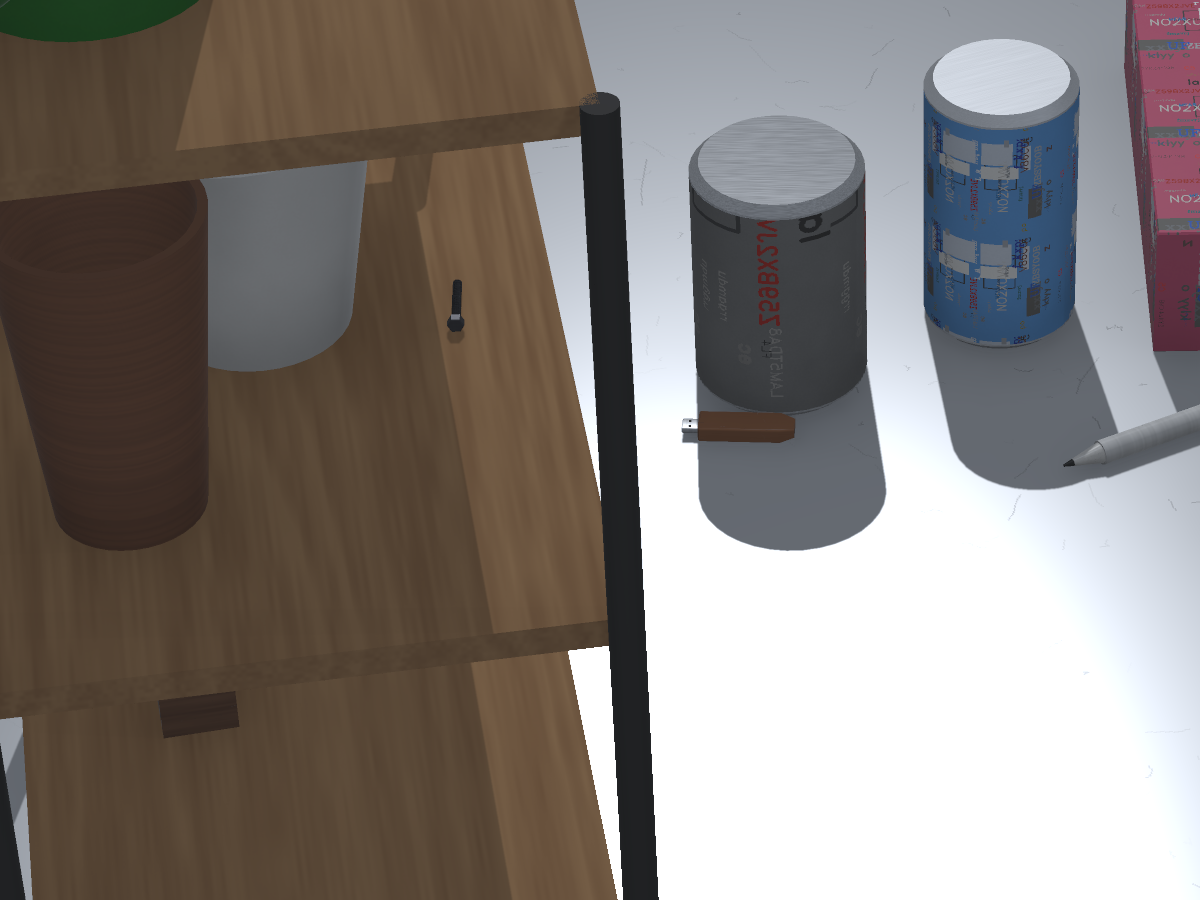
Need to know how much deeper the can at <1000, 192> is than the spot at <441, 558>. In centimeters, please.
=> 61 centimeters
How far off is the plug at <741, 427> from whoever took this picture, in centimeters?
=> 198 centimeters
How do the spot at <266, 757> and the spot at <925, 303> compare, which is closer to the camera?
=> The spot at <266, 757>
Say whether the bolt at <456, 316> is located less than 80 centimeters from the camera that shot this.
=> No
Depth check: which is nearer the camera, the spot at <1050, 243> or the spot at <465, 179>?
=> The spot at <465, 179>
In this picture, how far from the camera is the spot at <275, 715>, in centimeters?
=> 158 centimeters
how far away is the spot at <316, 507> from the camera in this shot
In centimeters, please.
=> 138 centimeters
Distance, the plug at <741, 427> to the bolt at <456, 316>, in centimeters?
=> 55 centimeters
